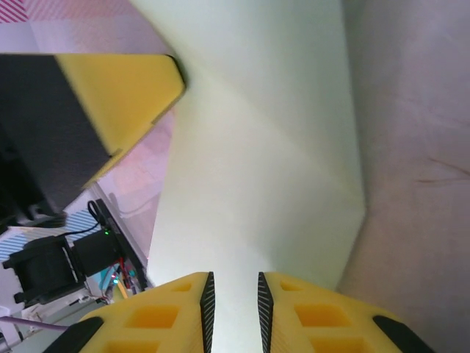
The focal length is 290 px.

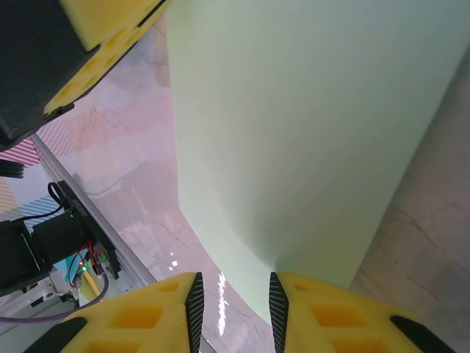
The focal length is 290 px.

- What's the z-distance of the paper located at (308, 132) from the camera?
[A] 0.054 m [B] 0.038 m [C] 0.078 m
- C
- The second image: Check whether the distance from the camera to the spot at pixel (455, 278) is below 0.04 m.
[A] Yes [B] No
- B
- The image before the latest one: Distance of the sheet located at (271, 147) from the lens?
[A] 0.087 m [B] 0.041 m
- A
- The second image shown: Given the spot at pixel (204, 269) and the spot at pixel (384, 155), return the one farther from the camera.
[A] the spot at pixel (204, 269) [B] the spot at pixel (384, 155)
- A
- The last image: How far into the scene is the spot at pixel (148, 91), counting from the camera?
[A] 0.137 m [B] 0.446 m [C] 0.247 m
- A
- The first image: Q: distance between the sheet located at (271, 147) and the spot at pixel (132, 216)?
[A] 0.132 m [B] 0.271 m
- B
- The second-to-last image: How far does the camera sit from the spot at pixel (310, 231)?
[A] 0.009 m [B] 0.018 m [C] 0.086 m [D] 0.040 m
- C
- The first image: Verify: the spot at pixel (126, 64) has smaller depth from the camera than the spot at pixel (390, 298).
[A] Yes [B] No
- B
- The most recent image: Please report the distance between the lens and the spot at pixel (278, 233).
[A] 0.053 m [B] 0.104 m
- B
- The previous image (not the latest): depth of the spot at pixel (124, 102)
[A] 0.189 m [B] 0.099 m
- B
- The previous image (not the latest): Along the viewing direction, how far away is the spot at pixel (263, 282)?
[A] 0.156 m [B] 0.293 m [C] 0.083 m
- C
